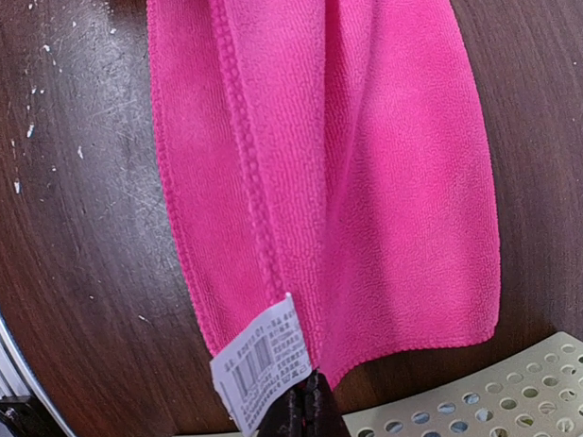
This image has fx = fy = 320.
If I drew a straight line from the white printed label at <261, 363> to the surface at <208, 57>, how long would it be?
Answer:
12.0 centimetres.
Work out how far the white printed label at <261, 363> is from the camera's viewpoint.
Answer:
7.5 centimetres.
Please report the distance between the lens and the surface at <82, 195>.
Answer:
13.8 centimetres.
From where this photo was taken, how far away is the surface at <476, 65>?
Answer:
12.8 centimetres.
Estimate the distance that separates the surface at <310, 172> and the surface at <284, 353>.
Answer:
5.6 centimetres.
Please report the distance between the lens and the surface at <478, 273>.
Answer:
12.9 centimetres.
Using depth, how far is the surface at <326, 421> from the surface at <478, 273>?
Answer:
10.4 centimetres.
What's the distance to the surface at <326, 421> from the camera position?
Answer:
6.4 centimetres.
